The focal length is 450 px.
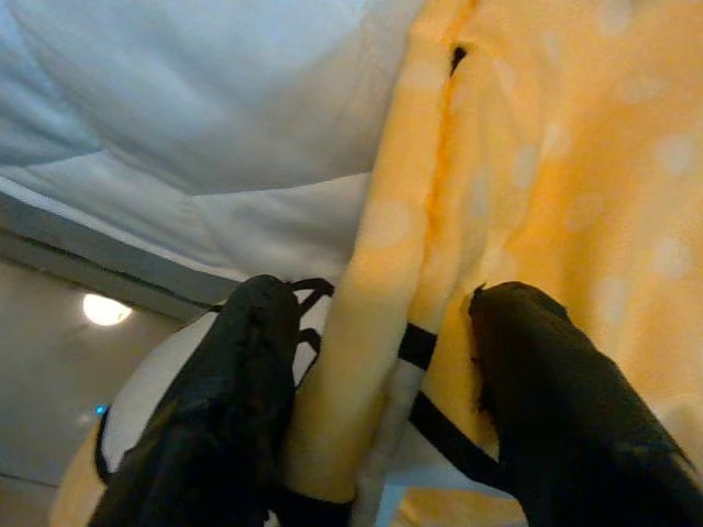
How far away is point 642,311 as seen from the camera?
0.328ft

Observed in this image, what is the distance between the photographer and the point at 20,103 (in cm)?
15.1

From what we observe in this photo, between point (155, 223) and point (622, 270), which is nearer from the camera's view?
point (622, 270)

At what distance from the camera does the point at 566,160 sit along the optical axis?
0.376 ft

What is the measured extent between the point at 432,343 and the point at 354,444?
0.076ft

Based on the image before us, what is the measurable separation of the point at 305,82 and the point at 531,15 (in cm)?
6.7

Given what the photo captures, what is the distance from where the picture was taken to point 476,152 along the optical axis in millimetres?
92

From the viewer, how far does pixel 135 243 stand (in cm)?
19.5

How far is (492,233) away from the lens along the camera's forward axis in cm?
10.3

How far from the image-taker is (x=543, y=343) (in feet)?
0.236

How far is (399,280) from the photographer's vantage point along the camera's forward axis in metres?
0.078

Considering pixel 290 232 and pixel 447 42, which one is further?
pixel 290 232

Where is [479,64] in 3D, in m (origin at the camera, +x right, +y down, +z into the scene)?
(0.029, -0.043, 0.098)

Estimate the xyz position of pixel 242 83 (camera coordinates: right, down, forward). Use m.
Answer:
(-0.033, -0.055, 0.142)

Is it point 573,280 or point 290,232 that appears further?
point 290,232

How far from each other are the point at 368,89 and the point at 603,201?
78mm

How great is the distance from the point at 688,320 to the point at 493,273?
0.044 metres

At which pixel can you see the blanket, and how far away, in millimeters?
(527, 164), 109 millimeters
